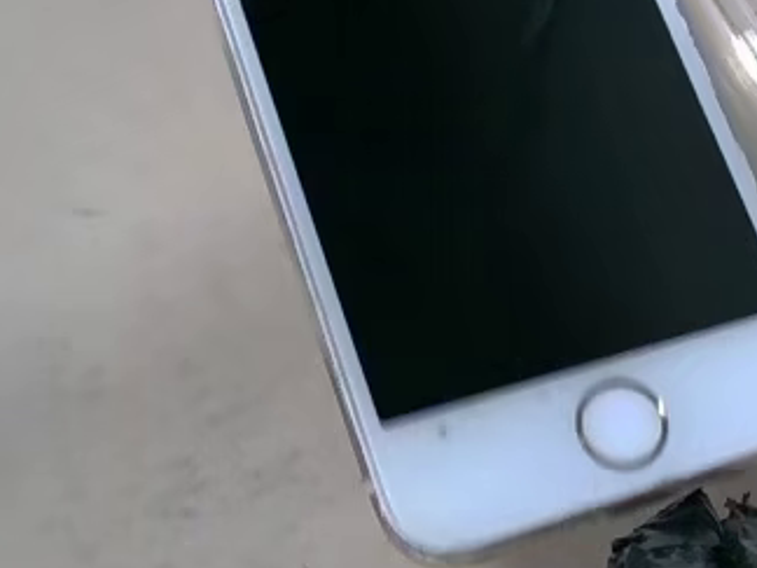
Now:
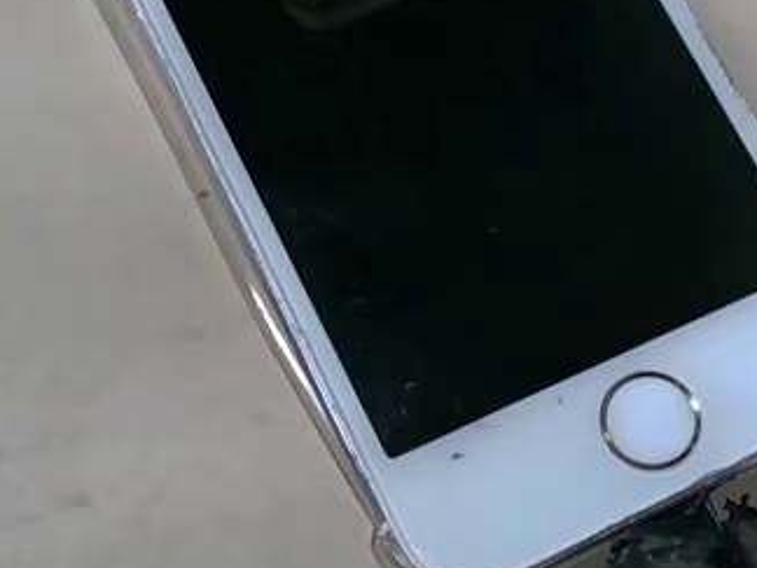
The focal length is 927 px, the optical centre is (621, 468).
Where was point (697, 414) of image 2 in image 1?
moved
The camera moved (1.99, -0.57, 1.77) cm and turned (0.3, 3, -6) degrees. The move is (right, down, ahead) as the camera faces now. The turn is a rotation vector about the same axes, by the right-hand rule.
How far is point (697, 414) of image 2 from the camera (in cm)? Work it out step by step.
Same point in image 1: it moved, so can't triangulate
Depth by eye ≈ 10.1 cm
